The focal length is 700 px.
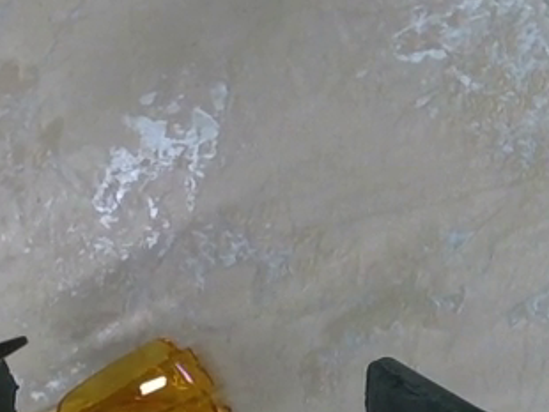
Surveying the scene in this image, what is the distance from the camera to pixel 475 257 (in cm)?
26.0

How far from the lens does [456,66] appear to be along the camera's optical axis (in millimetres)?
262

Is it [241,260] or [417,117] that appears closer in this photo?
[417,117]

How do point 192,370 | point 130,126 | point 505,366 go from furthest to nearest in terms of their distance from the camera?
1. point 130,126
2. point 192,370
3. point 505,366

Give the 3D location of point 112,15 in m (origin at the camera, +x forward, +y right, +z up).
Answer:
(0.302, -0.070, 0.081)

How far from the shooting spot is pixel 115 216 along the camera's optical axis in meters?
0.30

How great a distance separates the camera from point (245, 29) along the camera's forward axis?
0.28 meters

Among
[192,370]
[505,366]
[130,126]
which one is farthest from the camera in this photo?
[130,126]

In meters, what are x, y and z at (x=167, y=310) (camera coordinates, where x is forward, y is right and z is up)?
(0.297, -0.047, -0.045)

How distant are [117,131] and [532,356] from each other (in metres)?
0.19

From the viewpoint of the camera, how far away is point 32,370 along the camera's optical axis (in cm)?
31.9

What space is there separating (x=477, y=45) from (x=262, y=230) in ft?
0.34

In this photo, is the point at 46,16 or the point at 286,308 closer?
the point at 286,308

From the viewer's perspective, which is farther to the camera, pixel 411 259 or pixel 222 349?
pixel 222 349

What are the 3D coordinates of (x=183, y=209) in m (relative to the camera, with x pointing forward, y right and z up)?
(0.294, -0.039, -0.002)

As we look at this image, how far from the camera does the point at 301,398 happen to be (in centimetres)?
27.9

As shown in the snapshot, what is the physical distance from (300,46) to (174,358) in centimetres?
13.2

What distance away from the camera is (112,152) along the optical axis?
304 mm

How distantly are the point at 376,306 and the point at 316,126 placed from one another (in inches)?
2.87

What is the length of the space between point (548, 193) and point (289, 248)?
0.09 m

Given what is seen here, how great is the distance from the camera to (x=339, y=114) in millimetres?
274

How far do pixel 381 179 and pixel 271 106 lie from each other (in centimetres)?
5.2

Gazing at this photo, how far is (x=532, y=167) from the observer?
0.25m
